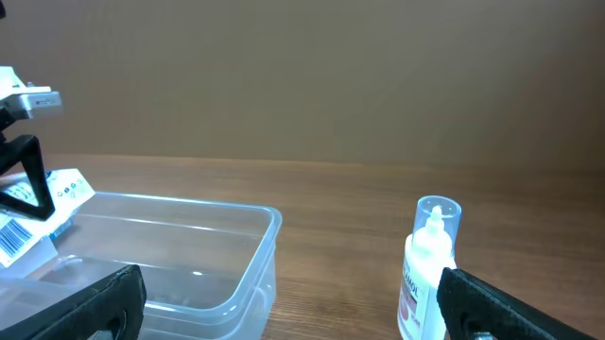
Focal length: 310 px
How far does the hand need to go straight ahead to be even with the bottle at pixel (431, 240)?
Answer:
11.0 cm.
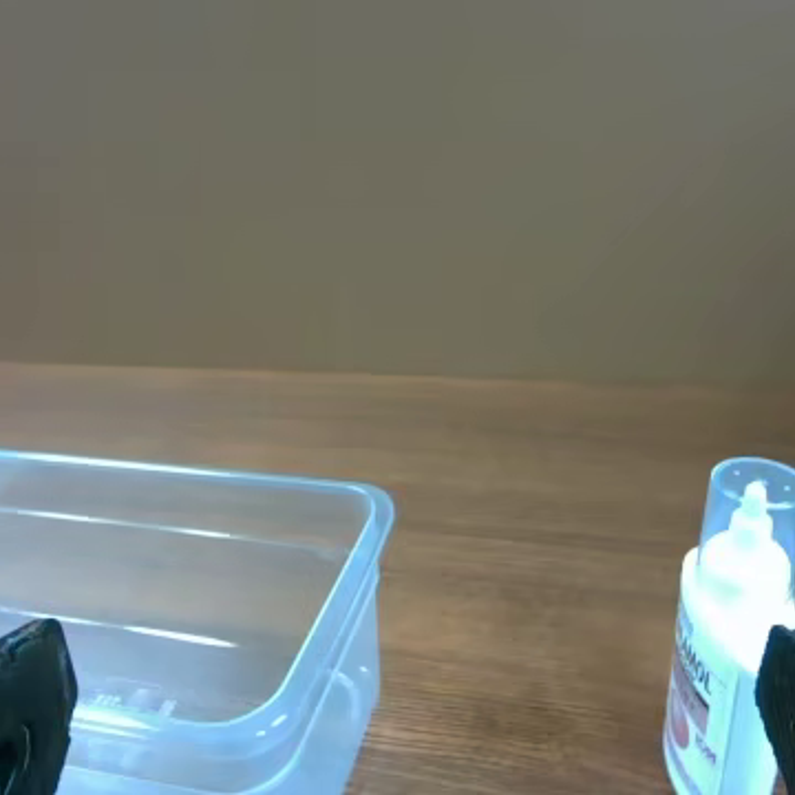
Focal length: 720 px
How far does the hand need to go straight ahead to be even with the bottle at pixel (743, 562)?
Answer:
11.0 cm.
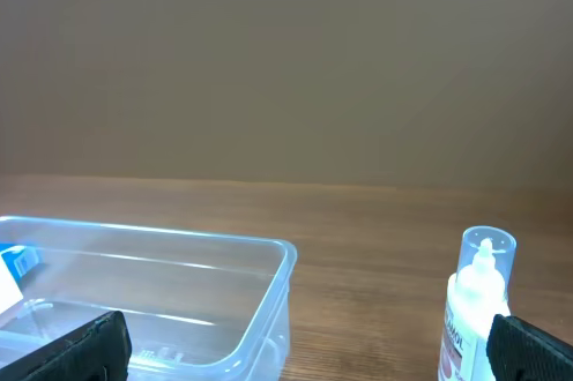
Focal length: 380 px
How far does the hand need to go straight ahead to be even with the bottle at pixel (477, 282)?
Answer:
11.1 cm.
